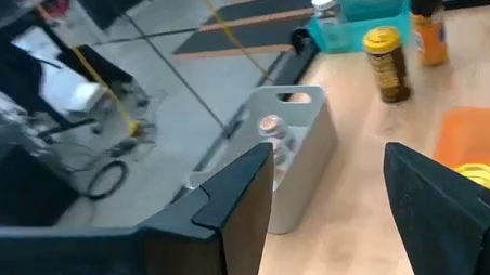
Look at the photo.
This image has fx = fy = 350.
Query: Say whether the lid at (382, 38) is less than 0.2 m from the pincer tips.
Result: Nope.
